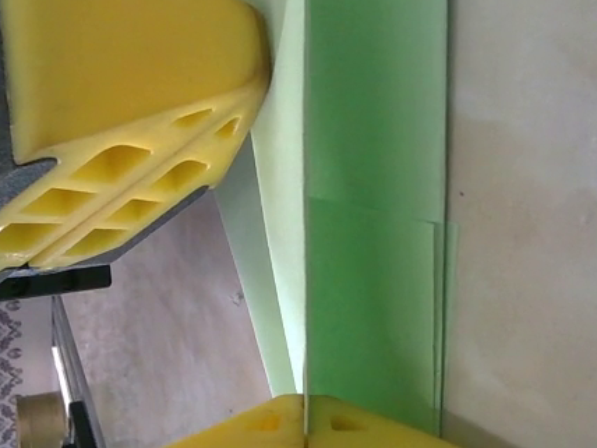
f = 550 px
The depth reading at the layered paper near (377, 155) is 87 mm.
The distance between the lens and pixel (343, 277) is 92 mm.
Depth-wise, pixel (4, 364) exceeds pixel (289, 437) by 549 mm.
